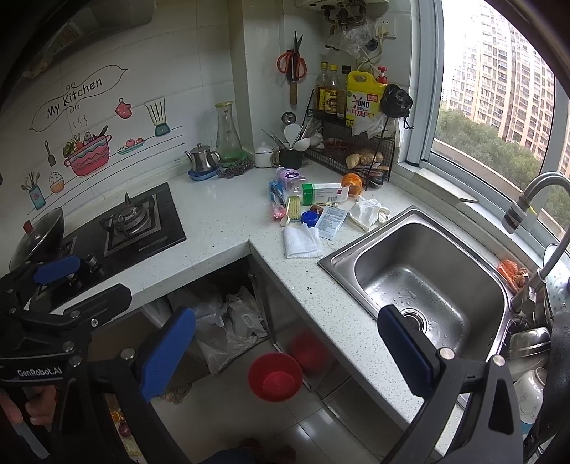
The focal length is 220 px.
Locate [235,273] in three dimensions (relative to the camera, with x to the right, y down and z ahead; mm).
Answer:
(-199, 115, 823)

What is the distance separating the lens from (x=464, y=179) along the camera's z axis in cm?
52.0

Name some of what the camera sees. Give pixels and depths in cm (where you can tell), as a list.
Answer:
- tap (514, 215)
- stove (139, 225): 53.8 cm

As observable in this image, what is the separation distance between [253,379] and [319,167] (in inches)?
35.37

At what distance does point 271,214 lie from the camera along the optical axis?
1.869ft

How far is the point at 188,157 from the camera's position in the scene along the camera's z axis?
0.743 m

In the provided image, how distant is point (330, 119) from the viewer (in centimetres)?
70.7

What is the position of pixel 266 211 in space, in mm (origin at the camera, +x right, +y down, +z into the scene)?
(-55, -88, 582)

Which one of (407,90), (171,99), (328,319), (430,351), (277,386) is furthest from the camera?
(277,386)

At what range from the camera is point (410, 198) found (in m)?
0.629

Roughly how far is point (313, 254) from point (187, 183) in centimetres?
56.5

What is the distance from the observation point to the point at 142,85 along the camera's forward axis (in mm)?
495

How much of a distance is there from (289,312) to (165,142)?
2.517 feet

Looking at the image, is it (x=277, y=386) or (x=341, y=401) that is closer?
(x=341, y=401)

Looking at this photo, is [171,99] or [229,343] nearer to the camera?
[171,99]

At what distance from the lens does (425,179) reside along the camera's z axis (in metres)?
0.581

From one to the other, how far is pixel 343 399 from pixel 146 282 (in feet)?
2.010

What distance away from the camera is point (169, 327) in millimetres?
81
